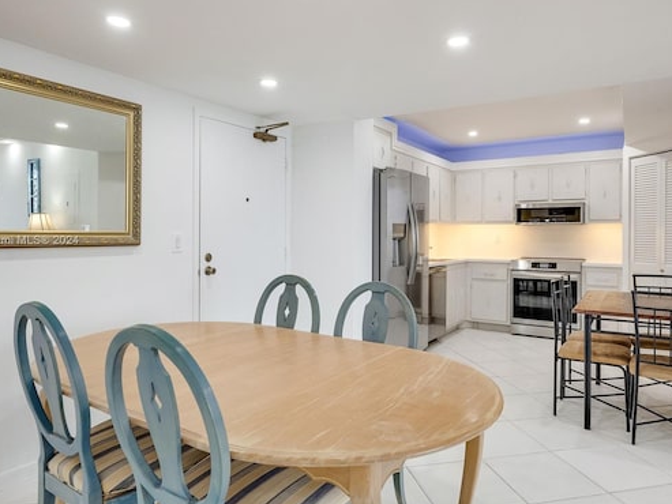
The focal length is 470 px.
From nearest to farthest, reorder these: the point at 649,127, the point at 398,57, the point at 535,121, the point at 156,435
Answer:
1. the point at 156,435
2. the point at 398,57
3. the point at 649,127
4. the point at 535,121

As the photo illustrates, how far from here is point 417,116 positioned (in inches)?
191

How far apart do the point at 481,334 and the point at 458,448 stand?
3.24 m

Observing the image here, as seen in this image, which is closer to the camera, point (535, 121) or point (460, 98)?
point (460, 98)

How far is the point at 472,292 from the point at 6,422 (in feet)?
16.5

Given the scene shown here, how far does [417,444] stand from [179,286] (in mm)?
2439

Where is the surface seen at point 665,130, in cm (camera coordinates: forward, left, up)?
(409, -292, 108)

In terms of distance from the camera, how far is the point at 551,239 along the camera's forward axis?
6112mm

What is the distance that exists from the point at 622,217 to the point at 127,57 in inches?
197

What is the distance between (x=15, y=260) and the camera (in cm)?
242

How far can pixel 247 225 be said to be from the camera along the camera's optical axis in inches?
150

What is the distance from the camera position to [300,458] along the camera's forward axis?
3.89ft

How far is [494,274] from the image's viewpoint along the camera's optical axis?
5897 millimetres

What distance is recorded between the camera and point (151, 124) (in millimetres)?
3084

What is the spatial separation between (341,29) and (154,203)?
170 cm

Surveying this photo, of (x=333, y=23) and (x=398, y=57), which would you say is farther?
(x=398, y=57)

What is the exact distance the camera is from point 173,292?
324 centimetres

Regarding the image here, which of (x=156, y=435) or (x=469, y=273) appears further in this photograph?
(x=469, y=273)

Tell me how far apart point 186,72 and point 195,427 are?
7.35 feet

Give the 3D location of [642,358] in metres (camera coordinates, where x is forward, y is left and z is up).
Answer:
(2.88, -1.89, -0.66)

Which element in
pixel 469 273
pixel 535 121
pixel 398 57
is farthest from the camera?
pixel 469 273

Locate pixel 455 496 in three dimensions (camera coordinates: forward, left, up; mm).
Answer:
(2302, -586, -1191)

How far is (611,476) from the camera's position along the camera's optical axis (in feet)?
8.10
